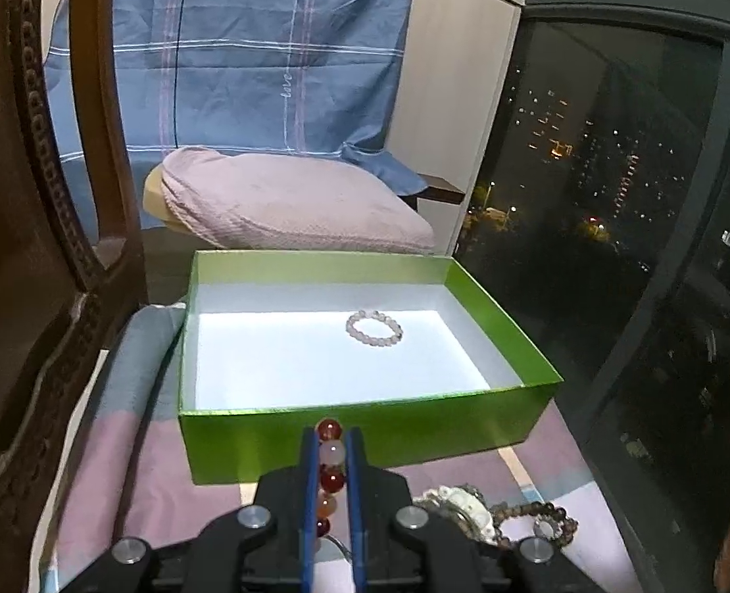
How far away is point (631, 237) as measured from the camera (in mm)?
761

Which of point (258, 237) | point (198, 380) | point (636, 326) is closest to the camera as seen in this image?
point (198, 380)

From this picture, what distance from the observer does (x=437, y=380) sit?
373 mm

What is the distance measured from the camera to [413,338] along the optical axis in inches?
16.63

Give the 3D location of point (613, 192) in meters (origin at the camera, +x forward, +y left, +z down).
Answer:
(0.809, -0.594, -0.259)

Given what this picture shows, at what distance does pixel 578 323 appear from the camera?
0.911 meters

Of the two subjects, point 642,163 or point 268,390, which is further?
point 642,163

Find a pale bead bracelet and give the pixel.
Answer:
(373, 328)

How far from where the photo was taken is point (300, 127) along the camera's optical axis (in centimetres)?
99.1

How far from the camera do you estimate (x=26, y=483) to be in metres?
0.119

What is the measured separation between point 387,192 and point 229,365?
1.425 ft

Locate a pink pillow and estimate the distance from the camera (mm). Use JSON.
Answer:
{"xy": [290, 202], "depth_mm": 493}

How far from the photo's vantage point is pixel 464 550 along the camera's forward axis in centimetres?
6.0

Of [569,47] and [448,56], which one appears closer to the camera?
[569,47]

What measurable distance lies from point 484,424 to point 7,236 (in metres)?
0.322

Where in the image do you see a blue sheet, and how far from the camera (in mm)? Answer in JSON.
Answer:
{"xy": [250, 50], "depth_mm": 855}

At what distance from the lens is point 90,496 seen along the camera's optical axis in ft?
0.534

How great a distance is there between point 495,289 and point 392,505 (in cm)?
123.8

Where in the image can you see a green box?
[369, 438]

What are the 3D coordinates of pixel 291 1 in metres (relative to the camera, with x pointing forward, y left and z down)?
(0.818, 0.164, -0.761)

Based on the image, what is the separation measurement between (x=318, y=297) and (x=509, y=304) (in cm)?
90.2
